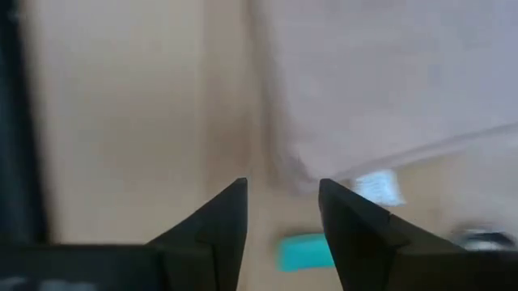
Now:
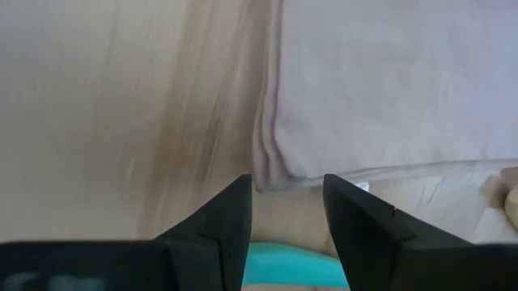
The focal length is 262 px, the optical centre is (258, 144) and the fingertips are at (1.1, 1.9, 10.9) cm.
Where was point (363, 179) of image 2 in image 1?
[384, 167]
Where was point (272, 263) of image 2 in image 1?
[315, 250]
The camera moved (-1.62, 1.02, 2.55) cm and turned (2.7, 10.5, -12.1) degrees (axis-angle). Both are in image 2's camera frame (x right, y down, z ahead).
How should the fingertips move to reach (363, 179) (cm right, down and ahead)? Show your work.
In image 1: (384, 167)
Lens distortion: small
With the camera's turn undone = (384, 167) rotated by (-2.7, -10.5, 12.1) degrees = (322, 197)
Shift in x = 322 - 363 = -41 px
Pixels from centre = 322 - 258 = 64 px
Depth = (focal length × move right - pixels from centre × move ahead) / shift = (262 × (-1.62) - 64 × 2.55) / (-41) = (-424.44 - 163.2) / (-41) = -587.64 / (-41) = 14.3 cm
Right of the camera = (x - centre x) × depth / focal length = (363 - 258) × 14.3 / 262 = 5.7 cm
Down from the camera = (y - centre y) × depth / focal length = (179 - 144) × 14.3 / 262 = 1.9 cm
From the fingertips = (right, down, depth) - fingertips = (5.7, 1.9, 14.3) - (1.1, 1.9, 10.9) = (4.6, 0.0, 3.4) cm
Would the fingertips close on that exact spot? no
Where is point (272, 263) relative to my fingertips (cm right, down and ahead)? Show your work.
In image 1: (315, 250)
Lens distortion: small
With the camera's turn undone = (315, 250) rotated by (-2.7, -10.5, 12.1) degrees = (242, 268)
Shift in x = 242 - 272 = -30 px
Pixels from centre = 242 - 258 = -16 px
Depth = (focal length × move right - pixels from centre × move ahead) / shift = (262 × (-1.62) - (-16) × 2.55) / (-30) = (-424.44 - (-40.8)) / (-30) = -383.64 / (-30) = 12.8 cm
Right of the camera = (x - centre x) × depth / focal length = (272 - 258) × 12.8 / 262 = 0.7 cm
Down from the camera = (y - centre y) × depth / focal length = (263 - 144) × 12.8 / 262 = 5.8 cm
From the fingertips = (right, down, depth) - fingertips = (0.7, 5.8, 12.8) - (1.1, 1.9, 10.9) = (-0.4, 3.9, 1.9) cm
Would the fingertips close on that exact spot? no
